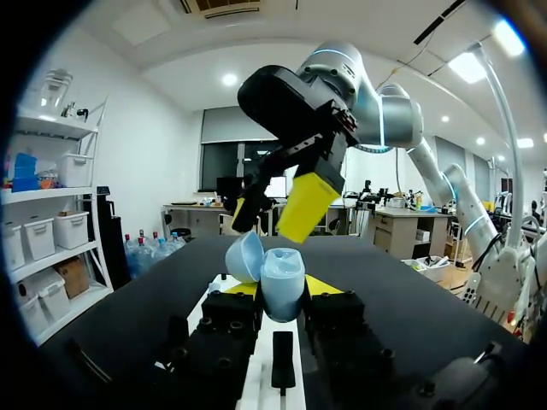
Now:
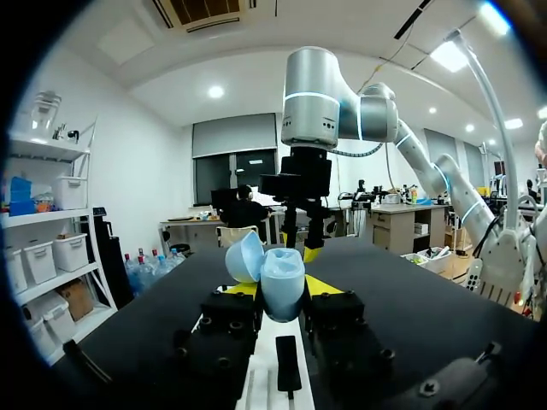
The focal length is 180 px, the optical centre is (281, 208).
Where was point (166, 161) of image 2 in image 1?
[174, 144]
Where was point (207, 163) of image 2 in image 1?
[215, 150]
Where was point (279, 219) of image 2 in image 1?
[282, 212]
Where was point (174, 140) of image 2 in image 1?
[184, 124]
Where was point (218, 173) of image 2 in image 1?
[225, 161]
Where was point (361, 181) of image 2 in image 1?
[368, 182]
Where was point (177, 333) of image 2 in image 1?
[172, 319]
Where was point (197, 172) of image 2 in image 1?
[205, 157]
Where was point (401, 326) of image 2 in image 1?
[396, 332]
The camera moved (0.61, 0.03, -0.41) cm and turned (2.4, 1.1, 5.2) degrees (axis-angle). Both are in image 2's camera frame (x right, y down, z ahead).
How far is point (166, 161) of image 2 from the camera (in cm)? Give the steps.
Same point in image 1: (174, 144)
Lens distortion: too large to triangulate
Estimated depth ≈ 242.0 cm
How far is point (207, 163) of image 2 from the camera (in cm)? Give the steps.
Same point in image 1: (215, 150)
Lens distortion: too large to triangulate
Estimated depth ≈ 294.8 cm
